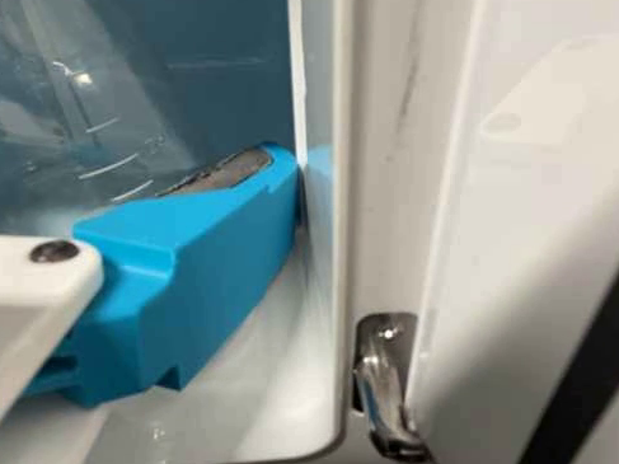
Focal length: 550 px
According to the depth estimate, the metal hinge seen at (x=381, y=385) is 4 inches from the camera.
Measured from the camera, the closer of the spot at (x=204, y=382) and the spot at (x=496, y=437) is the spot at (x=496, y=437).
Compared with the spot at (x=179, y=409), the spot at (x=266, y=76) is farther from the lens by 4 inches.
